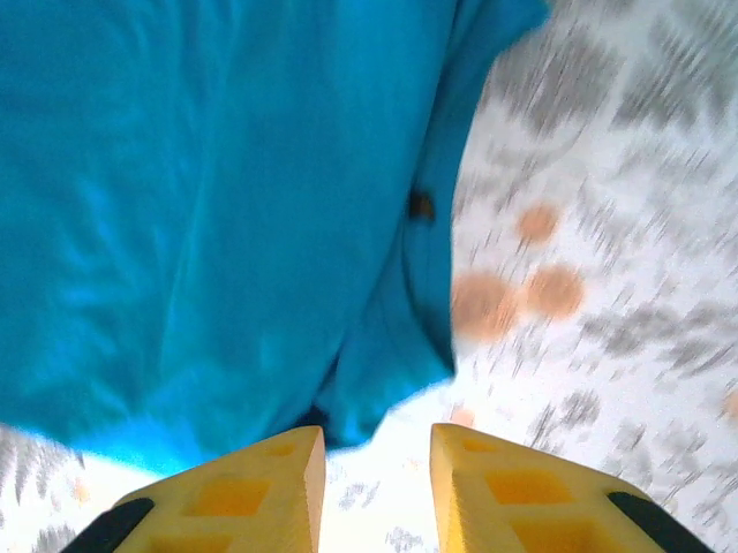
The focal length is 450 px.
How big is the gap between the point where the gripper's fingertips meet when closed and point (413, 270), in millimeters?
168

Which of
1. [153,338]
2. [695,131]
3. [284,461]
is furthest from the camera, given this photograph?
[153,338]

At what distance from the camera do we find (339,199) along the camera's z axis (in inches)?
9.55

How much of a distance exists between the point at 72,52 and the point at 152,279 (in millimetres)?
168

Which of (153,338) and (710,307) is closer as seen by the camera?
(710,307)

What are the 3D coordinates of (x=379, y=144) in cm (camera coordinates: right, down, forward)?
(0.4, -7.0, 24.1)

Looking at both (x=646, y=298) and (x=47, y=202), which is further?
(x=47, y=202)

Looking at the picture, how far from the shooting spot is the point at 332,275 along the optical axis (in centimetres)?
24.4

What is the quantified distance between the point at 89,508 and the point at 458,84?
373mm

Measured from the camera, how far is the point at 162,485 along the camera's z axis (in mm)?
67

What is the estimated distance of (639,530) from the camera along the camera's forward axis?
5.5 centimetres

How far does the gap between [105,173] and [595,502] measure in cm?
33.4

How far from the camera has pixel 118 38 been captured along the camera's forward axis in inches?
11.61

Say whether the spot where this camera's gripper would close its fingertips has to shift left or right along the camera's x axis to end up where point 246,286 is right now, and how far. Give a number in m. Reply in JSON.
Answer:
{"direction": "left", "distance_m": 0.069}

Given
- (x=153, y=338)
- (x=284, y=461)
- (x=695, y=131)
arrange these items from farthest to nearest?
(x=153, y=338) → (x=695, y=131) → (x=284, y=461)

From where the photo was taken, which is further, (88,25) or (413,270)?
(88,25)

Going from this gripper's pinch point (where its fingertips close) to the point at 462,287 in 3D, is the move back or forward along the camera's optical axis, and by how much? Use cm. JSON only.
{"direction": "forward", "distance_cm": 16.1}

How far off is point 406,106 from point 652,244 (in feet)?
0.484

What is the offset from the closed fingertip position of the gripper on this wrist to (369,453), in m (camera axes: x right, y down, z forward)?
(-0.003, 0.071, 0.176)

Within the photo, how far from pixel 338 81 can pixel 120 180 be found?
165 millimetres

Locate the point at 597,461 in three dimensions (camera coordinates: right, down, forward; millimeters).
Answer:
(122, 100, 241)

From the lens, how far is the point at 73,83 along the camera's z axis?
30.4cm

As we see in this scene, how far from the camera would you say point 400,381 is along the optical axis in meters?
0.239

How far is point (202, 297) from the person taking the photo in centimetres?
24.2

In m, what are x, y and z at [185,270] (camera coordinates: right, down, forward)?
(-0.104, -0.003, 0.248)

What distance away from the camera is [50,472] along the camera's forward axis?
1.056ft

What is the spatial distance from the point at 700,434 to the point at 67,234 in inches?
15.95
